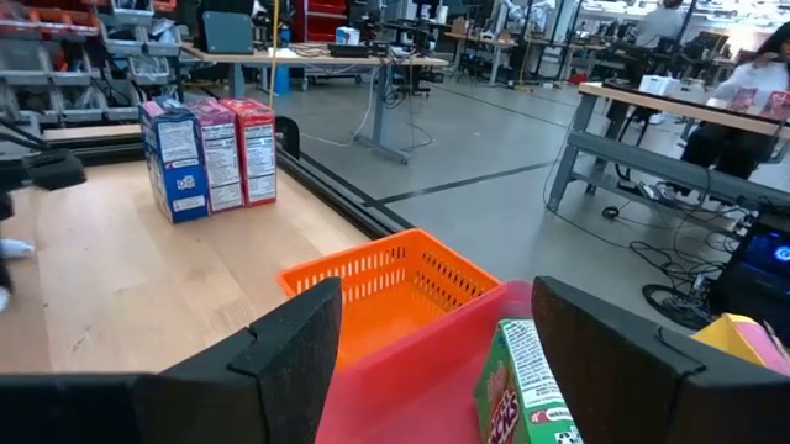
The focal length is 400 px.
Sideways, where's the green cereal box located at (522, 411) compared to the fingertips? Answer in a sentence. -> The left/right gap between the gripper fingers and the green cereal box located at (522, 411) measures 53 millimeters right.
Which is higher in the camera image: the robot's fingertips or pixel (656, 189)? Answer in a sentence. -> In the camera image, pixel (656, 189) appears higher than the robot's fingertips.
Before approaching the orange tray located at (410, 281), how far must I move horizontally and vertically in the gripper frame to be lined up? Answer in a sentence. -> The alignment correction needed for the orange tray located at (410, 281) in the gripper's own frame is 3 millimeters right and 138 millimeters down.
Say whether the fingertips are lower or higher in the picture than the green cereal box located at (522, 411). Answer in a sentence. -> The fingertips are higher in the picture.
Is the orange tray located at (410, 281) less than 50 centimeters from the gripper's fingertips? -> yes
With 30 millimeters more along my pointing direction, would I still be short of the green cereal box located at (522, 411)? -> yes
